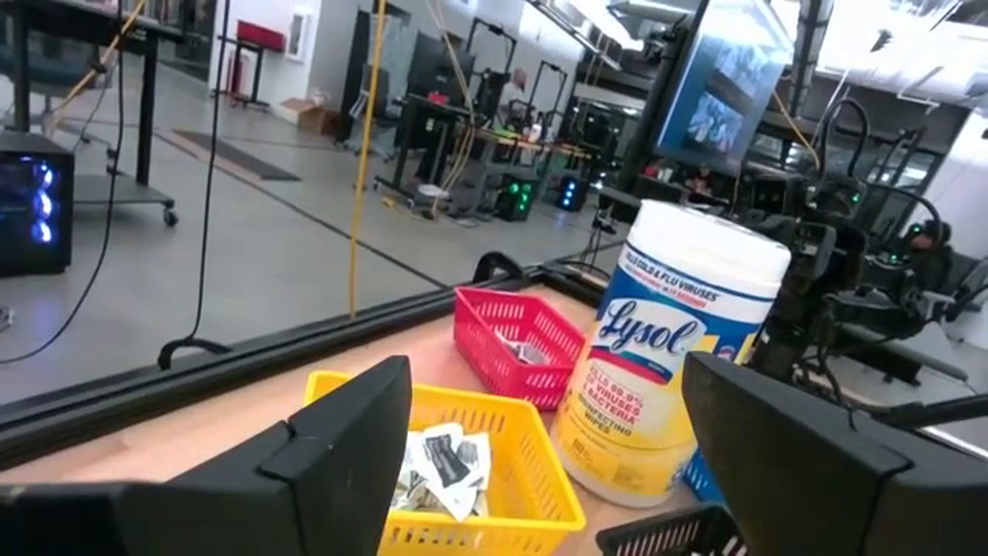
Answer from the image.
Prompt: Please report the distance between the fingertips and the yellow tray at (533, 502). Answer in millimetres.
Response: 215 millimetres

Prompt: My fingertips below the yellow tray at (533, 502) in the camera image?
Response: no

